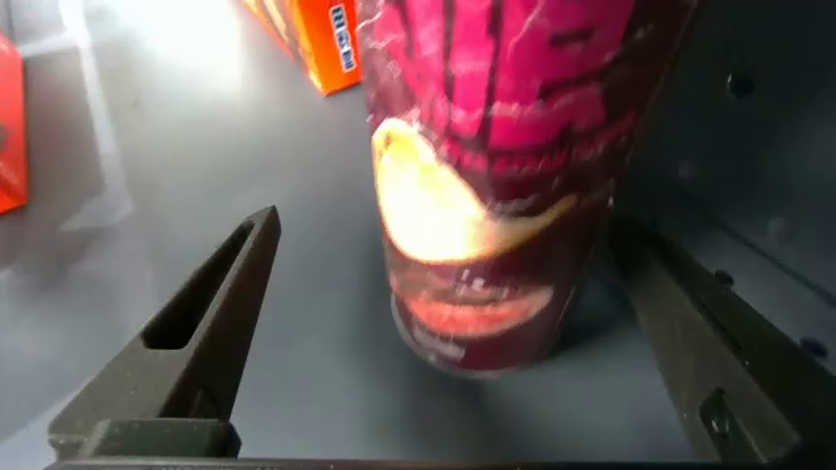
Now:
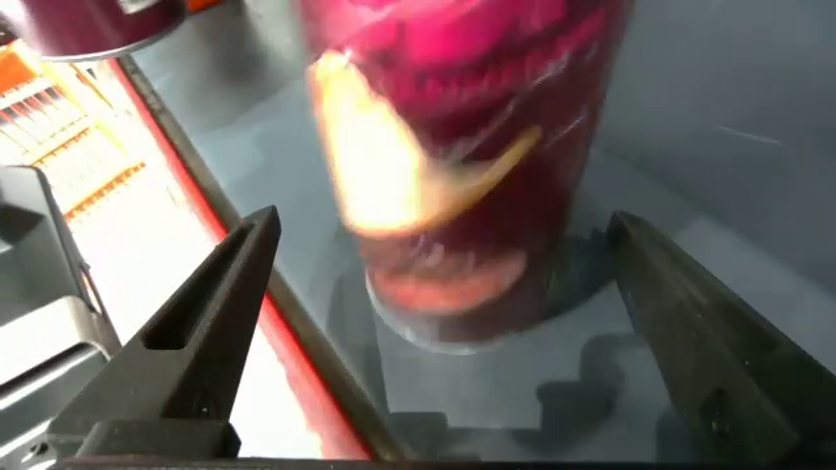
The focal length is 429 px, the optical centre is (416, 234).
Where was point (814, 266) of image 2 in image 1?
out of view
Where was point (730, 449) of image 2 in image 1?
on the gripper
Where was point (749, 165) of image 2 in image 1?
out of view
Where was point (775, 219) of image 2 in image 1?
out of view
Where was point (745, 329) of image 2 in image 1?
on the gripper
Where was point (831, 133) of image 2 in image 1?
out of view
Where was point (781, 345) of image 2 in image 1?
on the gripper
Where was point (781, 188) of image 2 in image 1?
out of view
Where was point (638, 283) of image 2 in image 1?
on the gripper
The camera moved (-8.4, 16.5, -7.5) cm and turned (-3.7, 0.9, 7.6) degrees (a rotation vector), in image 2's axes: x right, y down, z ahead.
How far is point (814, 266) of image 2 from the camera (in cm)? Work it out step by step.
In image 1: out of view, so can't triangulate
Depth ≈ 14.6 cm
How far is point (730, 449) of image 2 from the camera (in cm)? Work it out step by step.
In image 1: it moves with the camera, so can't triangulate
Depth ≈ 7.4 cm
